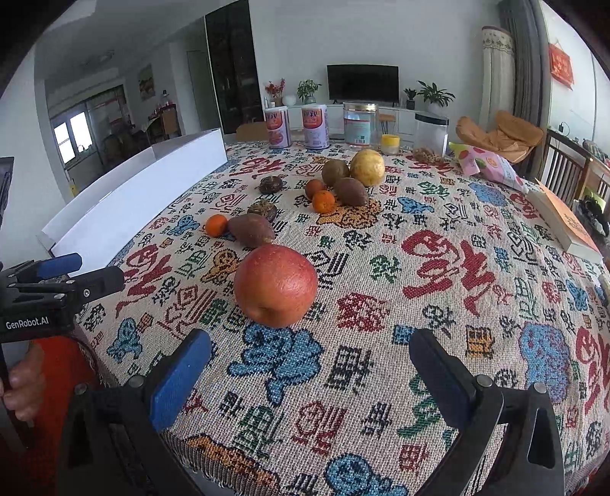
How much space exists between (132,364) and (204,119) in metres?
4.751

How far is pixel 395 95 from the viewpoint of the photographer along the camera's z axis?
2.093m

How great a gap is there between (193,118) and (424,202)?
4.705m

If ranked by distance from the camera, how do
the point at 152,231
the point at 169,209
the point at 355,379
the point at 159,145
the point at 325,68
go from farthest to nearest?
the point at 325,68, the point at 159,145, the point at 169,209, the point at 152,231, the point at 355,379

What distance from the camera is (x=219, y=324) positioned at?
20.5 centimetres

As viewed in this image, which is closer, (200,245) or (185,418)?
(185,418)

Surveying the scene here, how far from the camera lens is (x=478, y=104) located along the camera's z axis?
5.572ft

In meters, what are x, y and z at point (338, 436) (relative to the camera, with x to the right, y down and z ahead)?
(0.021, 0.118, 0.128)

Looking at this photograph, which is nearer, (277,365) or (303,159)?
(277,365)

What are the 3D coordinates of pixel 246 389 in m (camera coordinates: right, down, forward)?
(-0.048, 0.097, 0.158)

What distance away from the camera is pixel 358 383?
156mm

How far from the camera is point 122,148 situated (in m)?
3.137

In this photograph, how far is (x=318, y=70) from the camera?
7.190 feet

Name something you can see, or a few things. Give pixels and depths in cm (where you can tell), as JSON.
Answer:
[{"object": "yellow fruit", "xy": [367, 167], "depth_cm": 33.8}, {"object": "small orange", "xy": [216, 225], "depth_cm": 29.8}, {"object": "kiwi", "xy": [334, 173], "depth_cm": 36.5}, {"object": "dark round fruit", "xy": [262, 210]}]

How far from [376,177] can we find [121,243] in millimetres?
451

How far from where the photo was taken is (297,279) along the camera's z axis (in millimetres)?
170

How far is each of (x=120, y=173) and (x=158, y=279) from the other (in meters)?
0.518

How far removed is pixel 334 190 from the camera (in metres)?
0.356
